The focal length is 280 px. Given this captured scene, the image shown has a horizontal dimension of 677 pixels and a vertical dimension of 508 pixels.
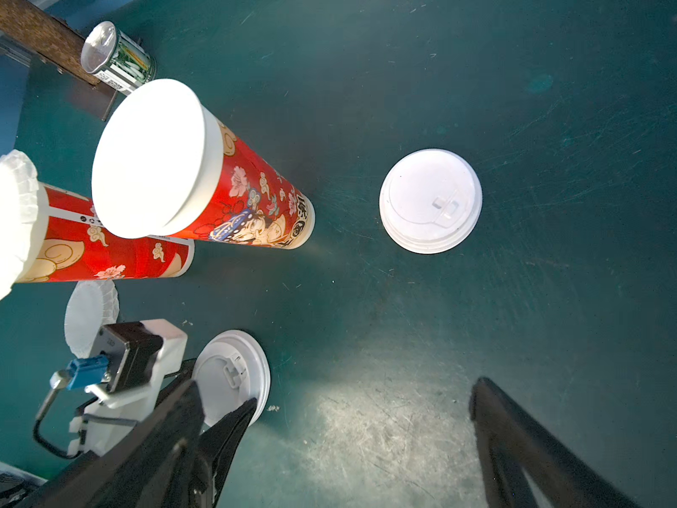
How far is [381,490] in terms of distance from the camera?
25.5 centimetres

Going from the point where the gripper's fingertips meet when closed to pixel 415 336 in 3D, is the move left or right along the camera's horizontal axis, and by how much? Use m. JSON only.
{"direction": "right", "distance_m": 0.072}

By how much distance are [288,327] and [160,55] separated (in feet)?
1.497

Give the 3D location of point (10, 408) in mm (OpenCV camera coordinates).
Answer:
(-512, 224, 438)

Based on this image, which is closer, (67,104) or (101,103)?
(101,103)

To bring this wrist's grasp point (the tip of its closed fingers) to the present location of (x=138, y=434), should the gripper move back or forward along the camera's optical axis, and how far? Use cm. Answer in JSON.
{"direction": "back", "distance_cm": 2.5}

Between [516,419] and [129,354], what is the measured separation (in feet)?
0.711

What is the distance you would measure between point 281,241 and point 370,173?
114 mm

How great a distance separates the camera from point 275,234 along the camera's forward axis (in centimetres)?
24.6

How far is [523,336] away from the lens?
0.774 feet

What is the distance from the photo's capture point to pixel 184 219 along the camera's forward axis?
0.501 ft

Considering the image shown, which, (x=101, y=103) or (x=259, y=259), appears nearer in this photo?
(x=259, y=259)

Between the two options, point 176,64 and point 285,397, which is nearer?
point 285,397

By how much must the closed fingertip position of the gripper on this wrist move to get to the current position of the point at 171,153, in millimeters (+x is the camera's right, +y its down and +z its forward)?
(-91, -98, 55)

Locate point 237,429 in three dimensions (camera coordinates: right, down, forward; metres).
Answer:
(-0.091, 0.145, 0.258)

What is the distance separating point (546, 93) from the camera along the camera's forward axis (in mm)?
251

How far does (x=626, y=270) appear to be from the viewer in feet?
0.723

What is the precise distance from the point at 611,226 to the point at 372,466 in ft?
0.877

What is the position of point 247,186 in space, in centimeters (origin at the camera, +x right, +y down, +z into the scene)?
(-6.1, -4.3, 18.7)

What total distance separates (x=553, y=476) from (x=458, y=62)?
31.8 cm

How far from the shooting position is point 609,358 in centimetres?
21.8

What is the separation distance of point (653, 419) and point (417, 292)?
170 millimetres

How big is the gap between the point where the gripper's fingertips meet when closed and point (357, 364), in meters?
0.185

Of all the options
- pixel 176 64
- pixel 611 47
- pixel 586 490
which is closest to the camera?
pixel 586 490

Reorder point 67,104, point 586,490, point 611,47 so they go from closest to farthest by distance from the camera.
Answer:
point 586,490 → point 611,47 → point 67,104

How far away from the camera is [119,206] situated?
160mm

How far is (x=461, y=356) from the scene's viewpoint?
9.78 inches
